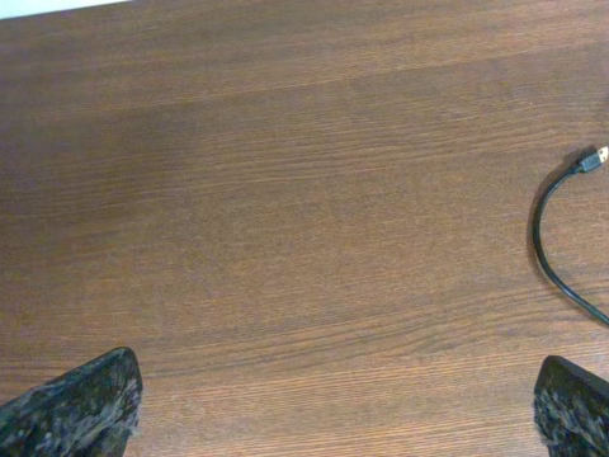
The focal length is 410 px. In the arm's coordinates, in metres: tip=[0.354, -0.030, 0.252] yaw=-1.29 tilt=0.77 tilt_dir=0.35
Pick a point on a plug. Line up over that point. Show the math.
Plug: at (593, 160)
Where the gripper would land: (366, 366)
Offset right in the image ≈ 0.208 m
Offset up in the image ≈ 0.178 m
Image right, in the arm's axes = (cos(yaw), sin(yaw)) = (cos(-1.29), sin(-1.29)) = (0.277, -0.961)
Image up, in the arm's axes = (-sin(yaw), cos(yaw)) = (0.961, 0.277)
Move = offset right · image right + offset up · image up = 0.208 · (0.277, -0.961) + 0.178 · (0.961, 0.277) = (0.229, -0.151) m
New position = tip + move = (0.354, -0.030) + (0.229, -0.151) = (0.583, -0.181) m
Length of the move = √(0.229² + (-0.151)²) = 0.274 m
Lined up to begin with (within 0.02 m)? 0.274 ≥ 0.02, so no
